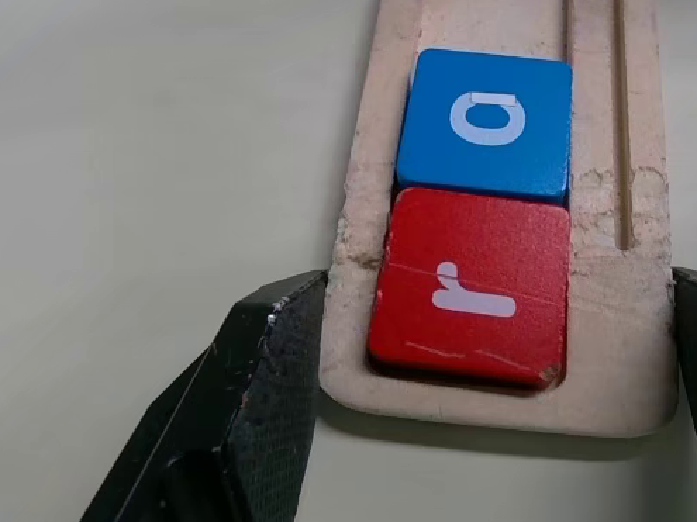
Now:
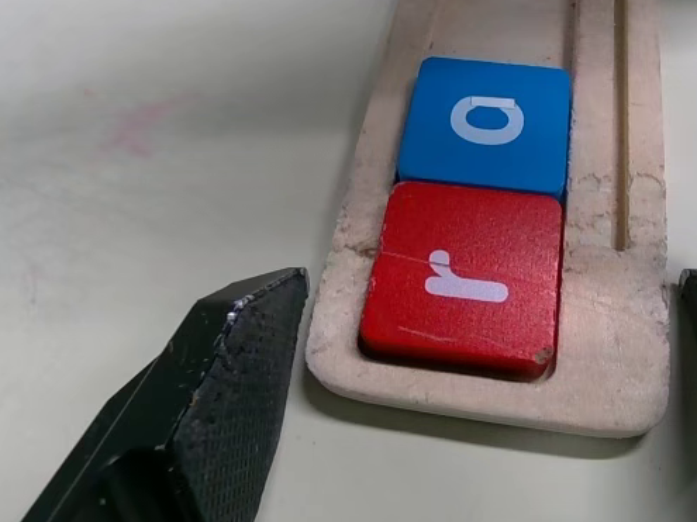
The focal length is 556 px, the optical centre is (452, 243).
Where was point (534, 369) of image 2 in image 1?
moved
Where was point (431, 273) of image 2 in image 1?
moved
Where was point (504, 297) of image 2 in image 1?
moved
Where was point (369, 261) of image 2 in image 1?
moved
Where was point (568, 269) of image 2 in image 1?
moved
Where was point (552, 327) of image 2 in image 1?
moved
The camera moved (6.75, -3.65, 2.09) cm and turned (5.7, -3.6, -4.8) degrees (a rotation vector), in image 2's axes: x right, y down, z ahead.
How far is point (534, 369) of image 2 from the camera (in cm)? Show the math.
Match in image 1: it moved, so can't triangulate
Estimated depth ≈ 9.3 cm
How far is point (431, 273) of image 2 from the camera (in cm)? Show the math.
Match in image 1: it moved, so can't triangulate
Estimated depth ≈ 10.0 cm
